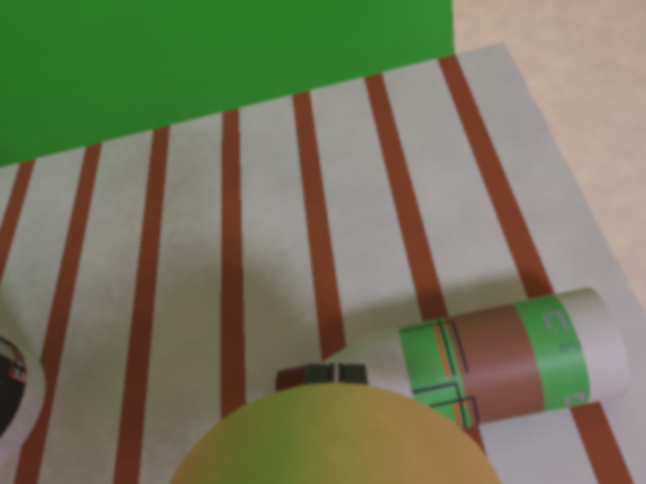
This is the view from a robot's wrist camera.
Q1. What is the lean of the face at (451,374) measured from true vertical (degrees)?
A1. 68

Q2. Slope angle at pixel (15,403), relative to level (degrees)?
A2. 90

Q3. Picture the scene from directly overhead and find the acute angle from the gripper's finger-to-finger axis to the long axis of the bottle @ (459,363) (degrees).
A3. 8

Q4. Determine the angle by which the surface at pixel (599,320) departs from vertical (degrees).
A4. 89

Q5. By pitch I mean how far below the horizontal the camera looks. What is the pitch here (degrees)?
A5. 55

